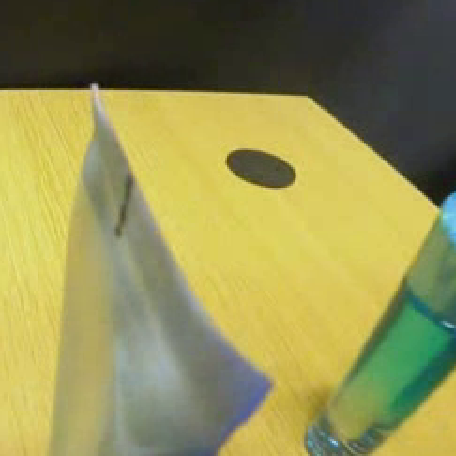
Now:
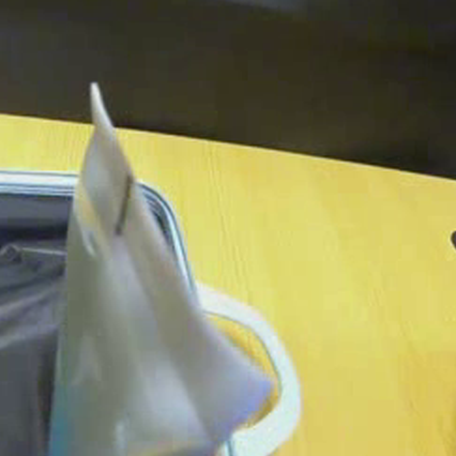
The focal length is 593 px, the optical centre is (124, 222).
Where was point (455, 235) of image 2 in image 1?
[232, 157]
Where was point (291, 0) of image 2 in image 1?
out of view
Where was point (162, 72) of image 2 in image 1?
out of view
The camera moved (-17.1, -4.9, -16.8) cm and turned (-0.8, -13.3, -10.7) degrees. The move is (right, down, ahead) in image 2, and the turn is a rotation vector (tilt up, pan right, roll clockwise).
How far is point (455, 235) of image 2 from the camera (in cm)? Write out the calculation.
Same point in image 1: (232, 157)
Lens distortion: too large to triangulate
Estimated depth ≈ 57.7 cm
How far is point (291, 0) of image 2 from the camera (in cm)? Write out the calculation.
Same point in image 1: out of view, so can't triangulate
Estimated depth ≈ 51.9 cm
